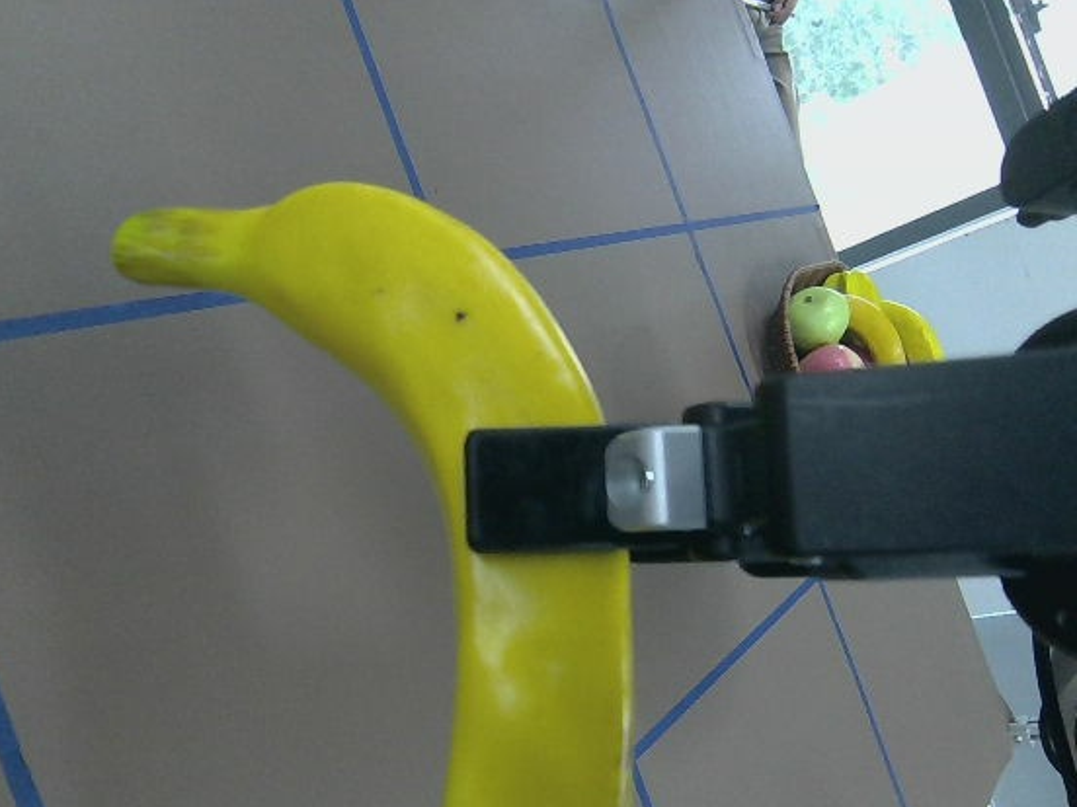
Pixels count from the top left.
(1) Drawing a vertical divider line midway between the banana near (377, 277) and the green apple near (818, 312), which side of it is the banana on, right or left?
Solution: left
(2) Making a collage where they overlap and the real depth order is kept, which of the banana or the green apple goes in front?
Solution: the banana
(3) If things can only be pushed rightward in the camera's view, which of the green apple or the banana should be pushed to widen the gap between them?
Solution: the green apple
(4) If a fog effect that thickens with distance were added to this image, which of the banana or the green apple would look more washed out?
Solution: the green apple
